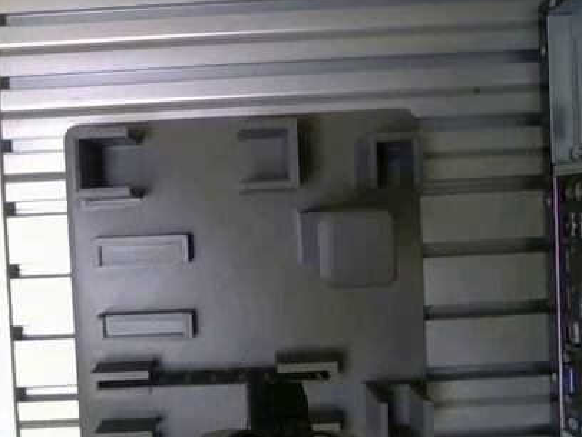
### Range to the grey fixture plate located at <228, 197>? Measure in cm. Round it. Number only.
35

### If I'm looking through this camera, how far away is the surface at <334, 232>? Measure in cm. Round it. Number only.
21

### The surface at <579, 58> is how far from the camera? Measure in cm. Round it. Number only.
35

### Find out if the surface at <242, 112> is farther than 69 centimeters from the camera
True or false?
False

